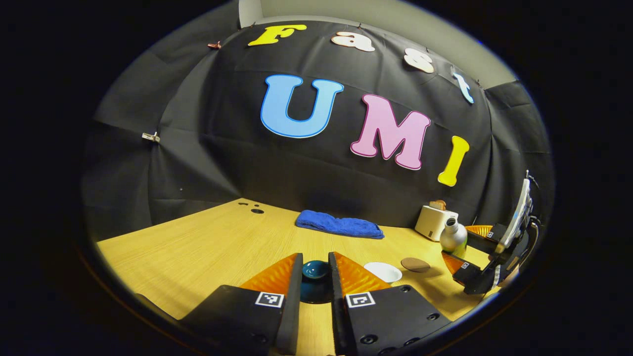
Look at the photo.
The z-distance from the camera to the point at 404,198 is 724mm.
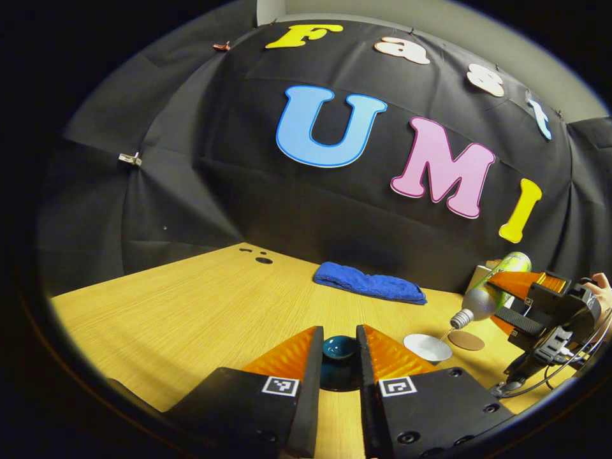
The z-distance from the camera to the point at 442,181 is 578mm.
